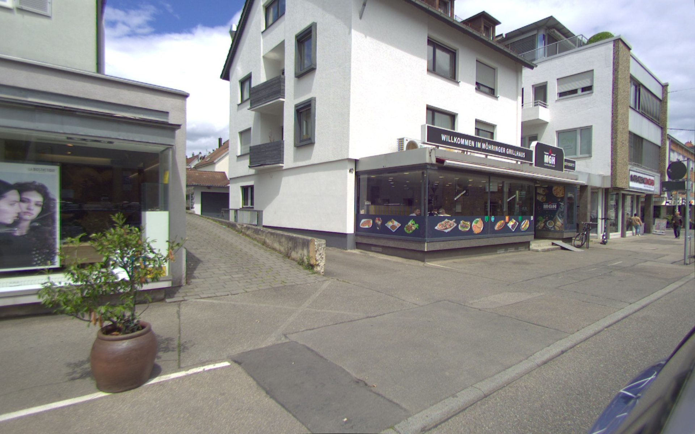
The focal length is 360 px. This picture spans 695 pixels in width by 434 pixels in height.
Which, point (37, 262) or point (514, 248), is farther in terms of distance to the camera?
point (514, 248)

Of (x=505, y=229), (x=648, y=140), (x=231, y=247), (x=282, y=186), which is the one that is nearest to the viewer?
(x=231, y=247)

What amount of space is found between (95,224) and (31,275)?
431 centimetres

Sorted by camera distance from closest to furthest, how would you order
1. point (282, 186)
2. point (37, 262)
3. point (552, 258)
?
point (37, 262) → point (552, 258) → point (282, 186)

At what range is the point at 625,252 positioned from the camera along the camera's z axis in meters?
13.8

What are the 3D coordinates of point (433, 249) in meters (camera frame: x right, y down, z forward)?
(2.56, 0.99, 10.15)

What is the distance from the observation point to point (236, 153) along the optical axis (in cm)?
1949

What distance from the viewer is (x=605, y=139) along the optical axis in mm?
20199

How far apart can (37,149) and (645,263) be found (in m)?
16.9

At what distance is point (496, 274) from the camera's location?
327 inches

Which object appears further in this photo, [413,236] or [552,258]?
[552,258]

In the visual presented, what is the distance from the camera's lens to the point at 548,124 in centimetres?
2257

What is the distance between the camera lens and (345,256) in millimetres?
10528

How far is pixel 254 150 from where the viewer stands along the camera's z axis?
16.6 meters

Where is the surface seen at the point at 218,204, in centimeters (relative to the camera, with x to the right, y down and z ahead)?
(-949, -58, 2737)

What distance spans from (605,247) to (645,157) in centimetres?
1338

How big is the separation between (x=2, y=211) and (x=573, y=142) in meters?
25.3

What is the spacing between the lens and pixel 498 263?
1020 cm

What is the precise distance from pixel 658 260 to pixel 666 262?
707mm

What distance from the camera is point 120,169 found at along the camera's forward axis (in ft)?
33.7

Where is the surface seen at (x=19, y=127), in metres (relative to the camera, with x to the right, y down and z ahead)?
(-3.76, -0.95, 4.18)

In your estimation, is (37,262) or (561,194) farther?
(561,194)

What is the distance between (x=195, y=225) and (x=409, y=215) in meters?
6.51
